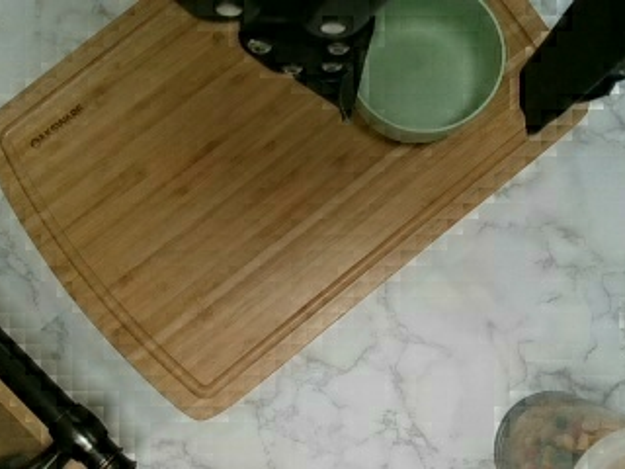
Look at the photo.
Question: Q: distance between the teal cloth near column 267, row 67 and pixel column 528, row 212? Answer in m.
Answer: Not found.

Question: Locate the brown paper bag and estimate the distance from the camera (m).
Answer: Not visible.

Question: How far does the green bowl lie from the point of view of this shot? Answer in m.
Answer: 0.477 m.

